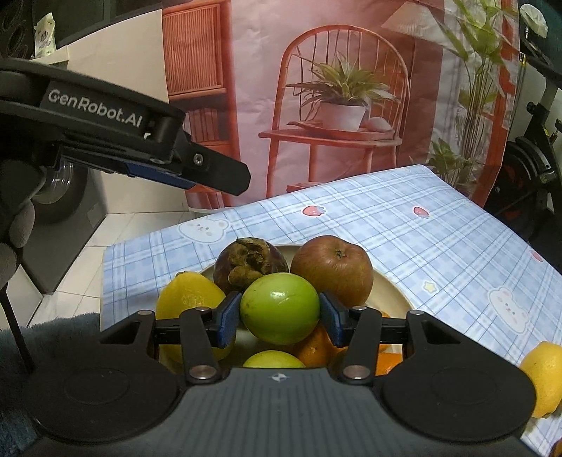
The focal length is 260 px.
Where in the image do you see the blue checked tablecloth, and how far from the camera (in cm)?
(439,239), 28.6 cm

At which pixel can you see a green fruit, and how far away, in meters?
(280, 308), 0.119 meters

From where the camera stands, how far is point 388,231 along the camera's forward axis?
29.9 cm

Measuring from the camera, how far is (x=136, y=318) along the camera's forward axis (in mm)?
79

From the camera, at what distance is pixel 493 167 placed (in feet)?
2.516

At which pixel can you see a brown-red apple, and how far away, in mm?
(332,269), 174 mm

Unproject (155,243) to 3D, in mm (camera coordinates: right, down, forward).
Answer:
(-145, 13, 282)

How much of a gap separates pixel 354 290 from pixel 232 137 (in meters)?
0.685

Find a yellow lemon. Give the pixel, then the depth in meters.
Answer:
[188,294], 0.146 meters

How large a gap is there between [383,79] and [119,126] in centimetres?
80.0

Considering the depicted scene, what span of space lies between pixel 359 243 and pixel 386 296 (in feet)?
0.312

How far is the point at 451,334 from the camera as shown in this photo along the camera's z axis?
2.57 inches

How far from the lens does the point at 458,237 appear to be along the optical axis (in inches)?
11.39

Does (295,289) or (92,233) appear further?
(92,233)

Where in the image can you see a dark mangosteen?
(250,264)

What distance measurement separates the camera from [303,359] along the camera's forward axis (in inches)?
5.57

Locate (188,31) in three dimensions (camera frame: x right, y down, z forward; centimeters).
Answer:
(-25.3, -55.6, 53.6)

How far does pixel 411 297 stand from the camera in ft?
0.715

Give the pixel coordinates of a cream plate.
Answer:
[390, 294]

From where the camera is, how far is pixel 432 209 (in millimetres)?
343

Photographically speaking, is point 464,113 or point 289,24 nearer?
point 289,24

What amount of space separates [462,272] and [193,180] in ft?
0.931

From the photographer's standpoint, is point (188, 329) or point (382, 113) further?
point (382, 113)
